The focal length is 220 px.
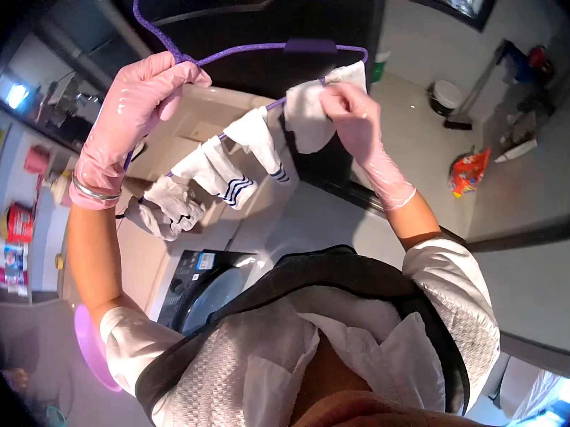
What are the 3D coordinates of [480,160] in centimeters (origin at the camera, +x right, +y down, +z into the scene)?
(123.3, -34.9, 93.6)

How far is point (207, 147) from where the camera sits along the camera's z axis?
0.255 metres

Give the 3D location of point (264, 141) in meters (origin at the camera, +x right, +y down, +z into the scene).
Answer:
(-0.028, -0.096, 0.279)

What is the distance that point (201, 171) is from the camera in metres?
0.285

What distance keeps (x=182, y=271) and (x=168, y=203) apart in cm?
45.4

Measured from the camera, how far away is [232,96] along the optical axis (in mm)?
820

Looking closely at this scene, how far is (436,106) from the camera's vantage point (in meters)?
1.404

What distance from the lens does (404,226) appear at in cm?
30.6

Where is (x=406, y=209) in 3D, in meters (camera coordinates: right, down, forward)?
(0.182, -0.007, 0.294)

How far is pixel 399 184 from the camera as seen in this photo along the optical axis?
28.0 cm

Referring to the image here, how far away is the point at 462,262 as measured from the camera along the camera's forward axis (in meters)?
0.209

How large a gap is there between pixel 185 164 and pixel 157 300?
0.498 metres

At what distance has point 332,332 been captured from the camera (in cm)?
17.8

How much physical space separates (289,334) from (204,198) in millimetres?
549

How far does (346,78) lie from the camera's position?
0.253 m
